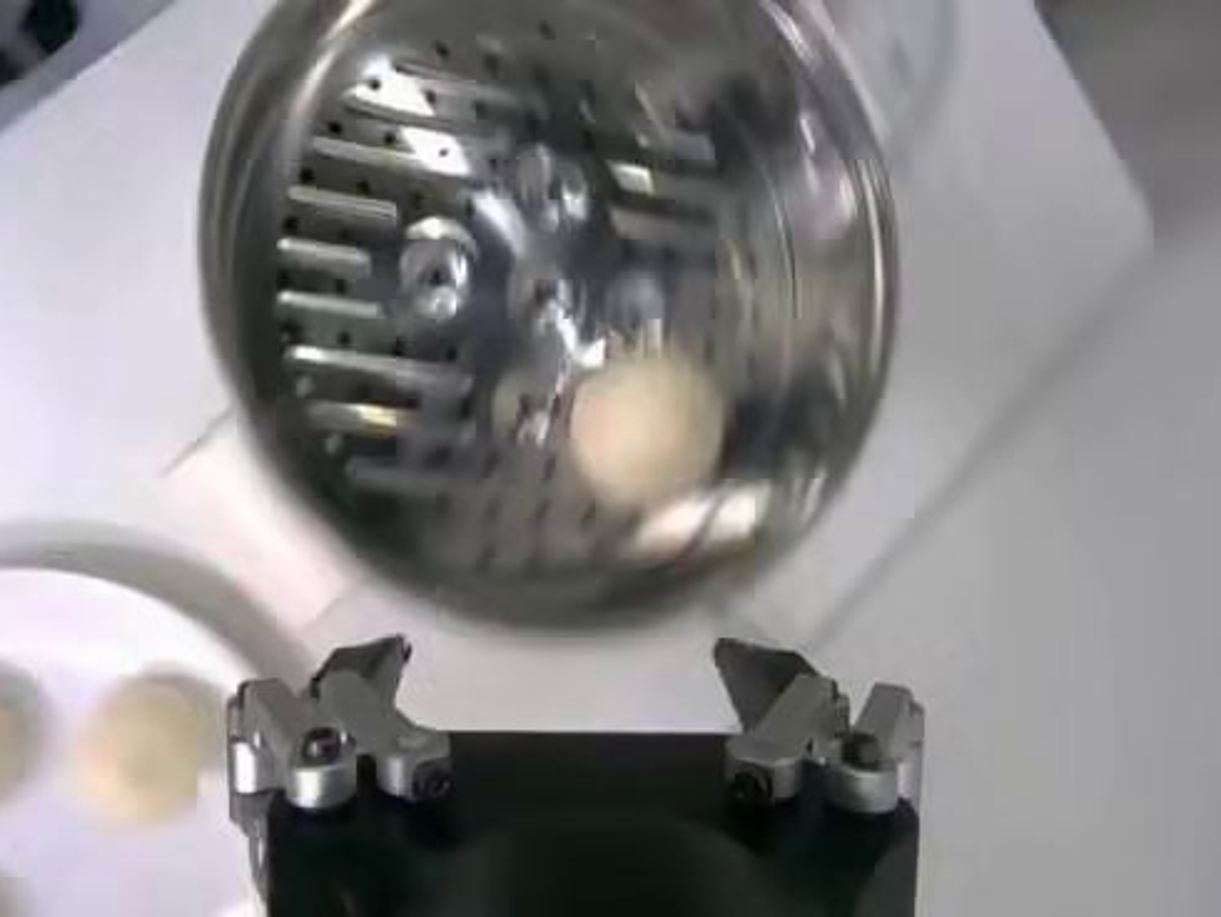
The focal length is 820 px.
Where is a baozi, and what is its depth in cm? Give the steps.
Location: (646, 424)
Opposite edges: (579, 469), (713, 388)
Size in the image = √((713 − 579)² + (469 − 388)²) = 157 px
Real size ≈ 7.9 cm
Distance from the camera = focal length × real size ÷ size in the image = 820 × 7.9 ÷ 157 = 41.3 cm
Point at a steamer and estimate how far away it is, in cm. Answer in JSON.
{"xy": [370, 300], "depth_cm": 38.4}
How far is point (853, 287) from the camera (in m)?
0.38
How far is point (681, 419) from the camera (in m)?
0.41
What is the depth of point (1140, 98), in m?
0.82
